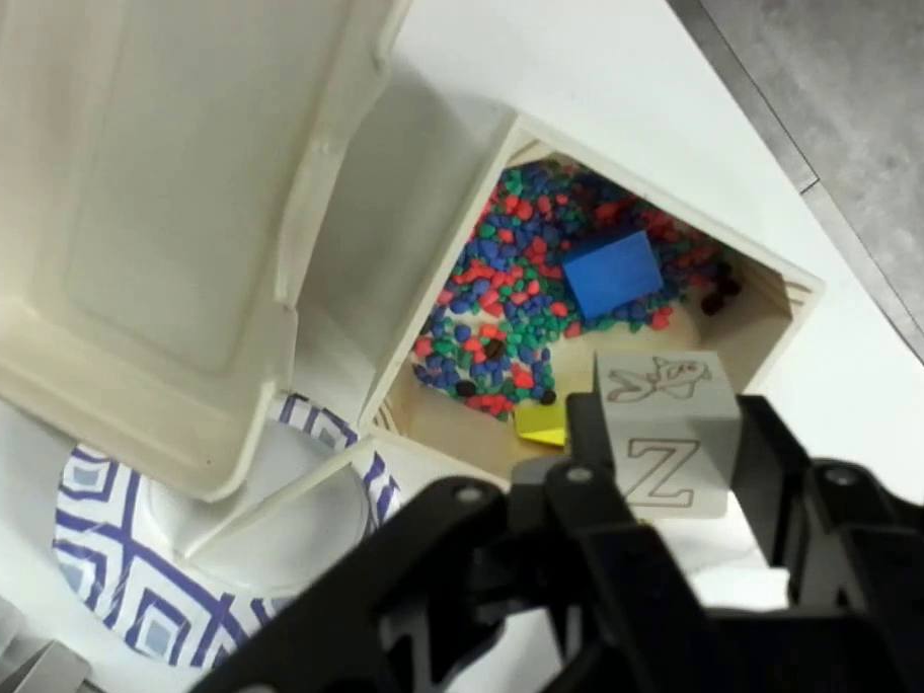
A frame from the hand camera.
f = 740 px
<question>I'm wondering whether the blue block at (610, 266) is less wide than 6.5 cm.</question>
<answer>Yes</answer>
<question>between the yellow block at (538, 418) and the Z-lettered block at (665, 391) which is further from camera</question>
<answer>The yellow block</answer>
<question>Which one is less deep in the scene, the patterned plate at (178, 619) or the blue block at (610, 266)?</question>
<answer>The blue block</answer>
